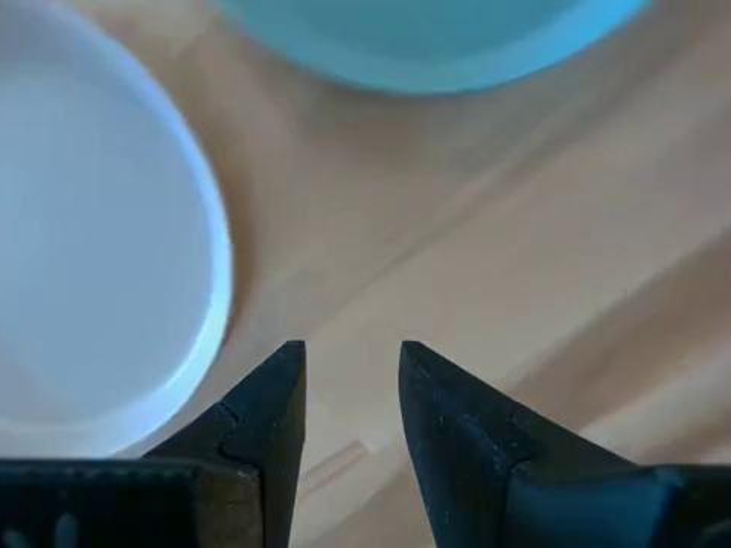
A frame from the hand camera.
(1) If this photo were rotated a quarter turn anticlockwise, which part would the off-white plate at [6, 259] end up in, top or bottom?
Solution: bottom
(2) Would the off-white plate at [6, 259] be cut away before the middle if you cropped the photo bit by bit from its left side?
Solution: yes
